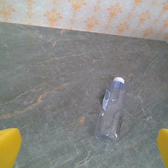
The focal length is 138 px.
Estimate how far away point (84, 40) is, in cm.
50.3
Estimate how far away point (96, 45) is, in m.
0.51
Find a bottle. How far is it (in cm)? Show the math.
Pixel: (111, 112)
Edges: (101, 105), (122, 110)
Apparent span = √((122 − 101)² + (110 − 105)²) = 22 px
Actual span ≈ 5.2 cm
Depth = focal length × actual span ÷ apparent span = 138 × 5.2 ÷ 22 = 32.6 cm
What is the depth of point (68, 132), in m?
0.31
